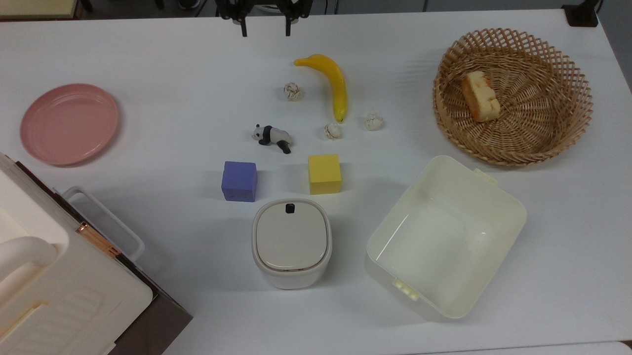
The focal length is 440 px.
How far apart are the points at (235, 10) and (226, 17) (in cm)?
1.7
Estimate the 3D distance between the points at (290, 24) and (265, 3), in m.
0.058
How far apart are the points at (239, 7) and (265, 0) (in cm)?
5.1
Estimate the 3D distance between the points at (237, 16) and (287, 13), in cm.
7.2
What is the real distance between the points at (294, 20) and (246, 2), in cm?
8.5
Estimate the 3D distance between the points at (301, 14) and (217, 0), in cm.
12.1
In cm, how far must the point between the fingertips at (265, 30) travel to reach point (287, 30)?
3.7
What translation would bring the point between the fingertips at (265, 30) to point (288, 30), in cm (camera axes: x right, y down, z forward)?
3.6, 0.4, -1.3
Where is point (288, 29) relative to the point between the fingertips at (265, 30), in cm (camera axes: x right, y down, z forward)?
3.6, 0.3, -1.6
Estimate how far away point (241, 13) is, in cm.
63.5
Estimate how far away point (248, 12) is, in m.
0.626
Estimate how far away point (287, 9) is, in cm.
62.8
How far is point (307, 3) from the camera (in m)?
0.625
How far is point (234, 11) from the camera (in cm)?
63.9
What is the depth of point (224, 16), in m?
0.636
